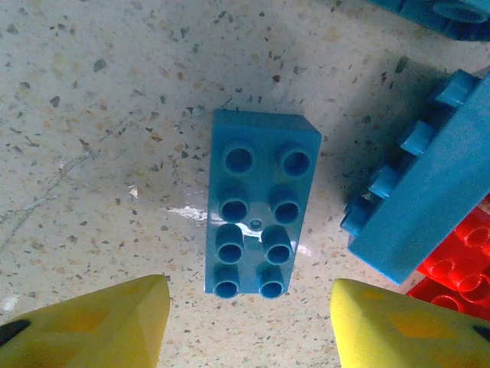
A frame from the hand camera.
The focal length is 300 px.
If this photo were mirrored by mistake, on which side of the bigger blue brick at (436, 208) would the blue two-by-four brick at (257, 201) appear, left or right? right
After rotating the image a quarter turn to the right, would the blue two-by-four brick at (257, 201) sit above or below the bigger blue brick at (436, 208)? above
